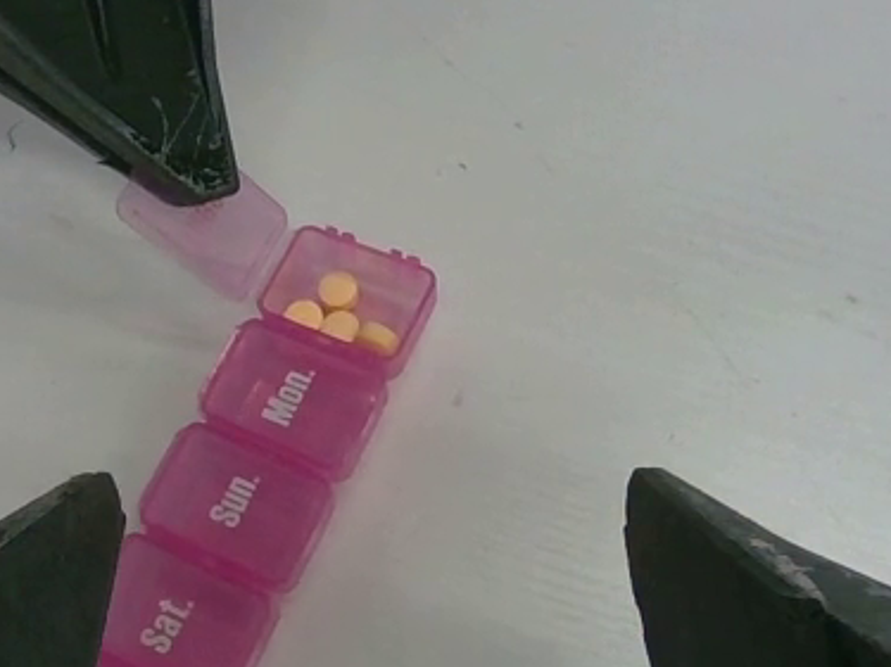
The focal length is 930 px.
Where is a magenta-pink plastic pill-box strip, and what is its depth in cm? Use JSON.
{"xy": [238, 497], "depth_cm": 20.5}
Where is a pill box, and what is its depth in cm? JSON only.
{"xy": [186, 632], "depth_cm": 19.5}
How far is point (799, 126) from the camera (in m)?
0.254
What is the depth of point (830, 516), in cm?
21.3
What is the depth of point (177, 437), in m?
0.215
